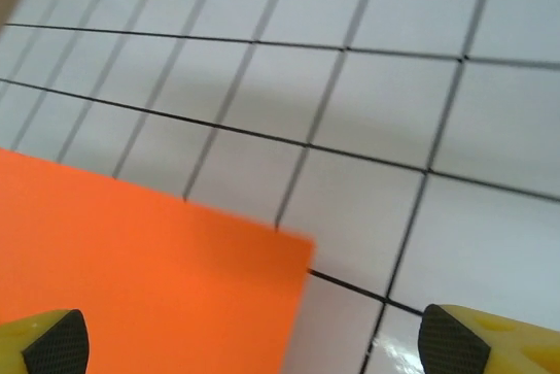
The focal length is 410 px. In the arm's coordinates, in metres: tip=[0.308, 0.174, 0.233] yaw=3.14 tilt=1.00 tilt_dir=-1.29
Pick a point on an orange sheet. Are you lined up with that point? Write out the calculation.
Orange sheet: at (185, 290)
Going straight down, the gripper lands at: (382, 365)
Gap right in the picture ~ -0.065 m
Gap up in the picture ~ 0.030 m
Picture right, in the arm's axes = (cos(yaw), sin(yaw)) = (cos(3.14), sin(3.14)) = (-1.000, 0.002)
Picture up, in the arm's axes = (-sin(yaw), cos(yaw)) = (-0.002, -1.000)
Move = gap right * picture right + gap up * picture up = -0.065 * (-1.000, 0.002) + 0.030 * (-0.002, -1.000) = (0.065, -0.030) m
Target = tip + move = (0.308, 0.174) + (0.065, -0.030) = (0.373, 0.144) m
Length of the move = sqrt(0.065**2 + (-0.030)**2) = 0.072 m
Lined up (within 0.02 m)? 0.072 >= 0.02, so no
